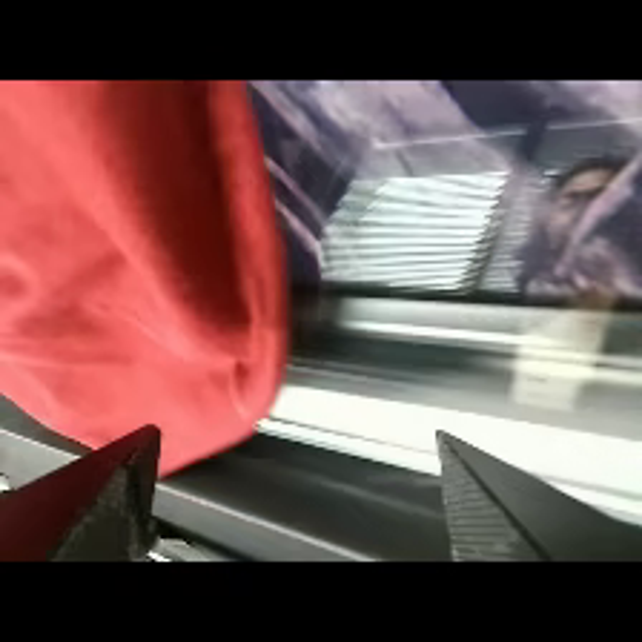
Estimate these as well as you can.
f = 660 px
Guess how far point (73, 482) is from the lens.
0.124 m

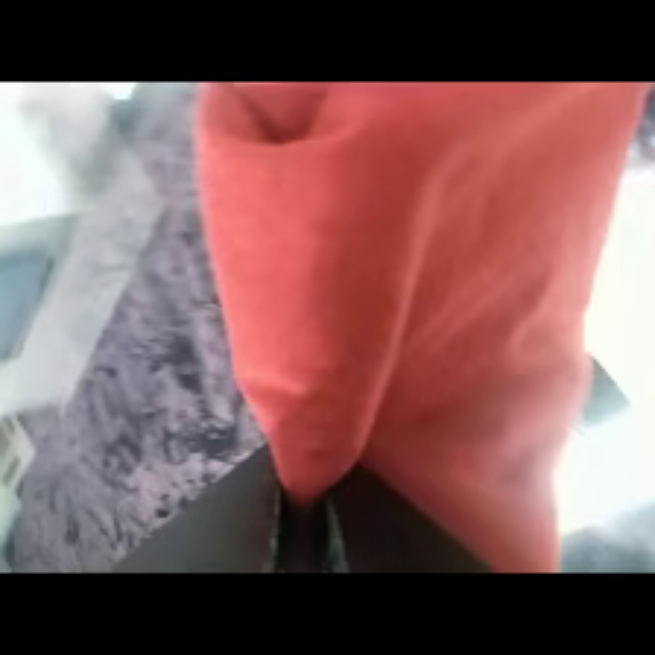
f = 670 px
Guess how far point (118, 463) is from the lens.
0.755 m

